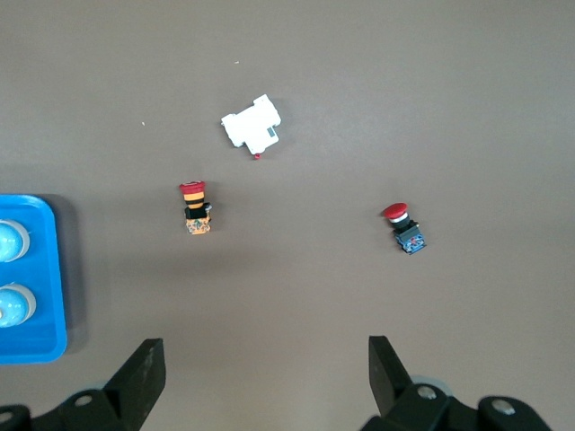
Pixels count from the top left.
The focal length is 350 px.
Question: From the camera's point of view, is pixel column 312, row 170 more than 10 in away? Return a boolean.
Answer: True

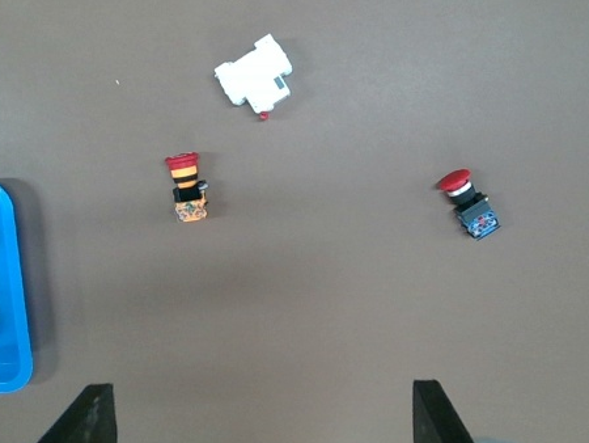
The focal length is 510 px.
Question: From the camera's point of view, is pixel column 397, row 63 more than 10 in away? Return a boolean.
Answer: True

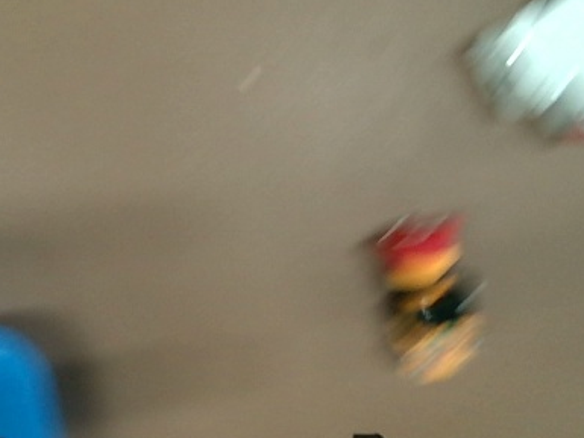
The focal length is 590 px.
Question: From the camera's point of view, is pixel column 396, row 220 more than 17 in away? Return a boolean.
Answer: False

